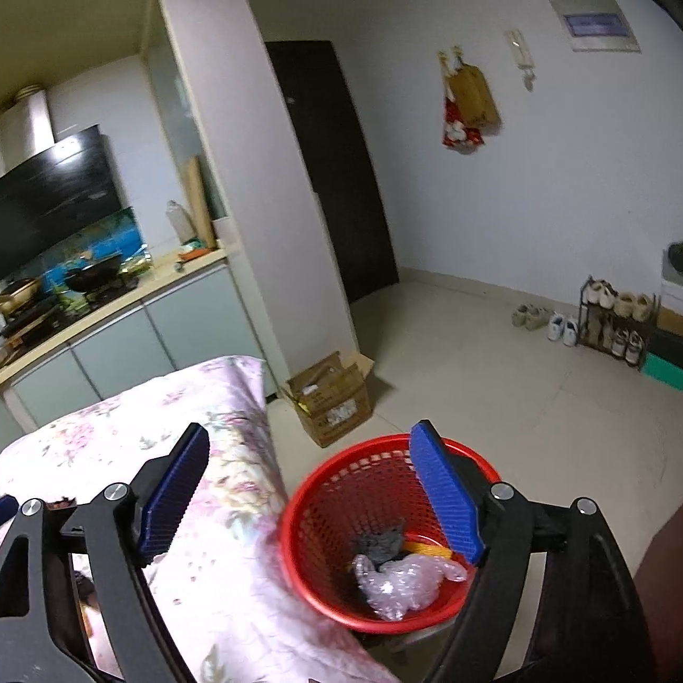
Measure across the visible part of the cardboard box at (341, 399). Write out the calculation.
Real span ≈ 29.9 cm
Edges: (318, 362), (357, 425)
Span in pixels = √((357 - 318)² + (425 - 362)²) = 74 px
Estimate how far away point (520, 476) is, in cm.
82.0
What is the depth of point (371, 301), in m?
2.303
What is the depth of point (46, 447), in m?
0.452
